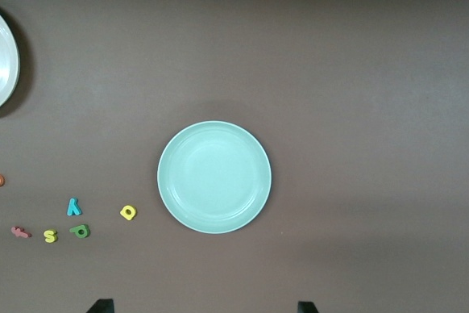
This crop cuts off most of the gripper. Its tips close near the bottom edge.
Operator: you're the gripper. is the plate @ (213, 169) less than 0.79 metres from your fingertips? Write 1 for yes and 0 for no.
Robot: 1
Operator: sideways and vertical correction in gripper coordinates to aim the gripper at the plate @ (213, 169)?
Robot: 0.013 metres left and 0.058 metres up
